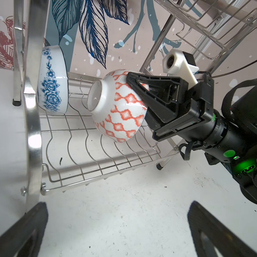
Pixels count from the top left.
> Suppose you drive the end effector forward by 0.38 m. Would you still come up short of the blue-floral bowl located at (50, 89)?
no
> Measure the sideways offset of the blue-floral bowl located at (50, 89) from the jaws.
Approximately 101 mm to the left.
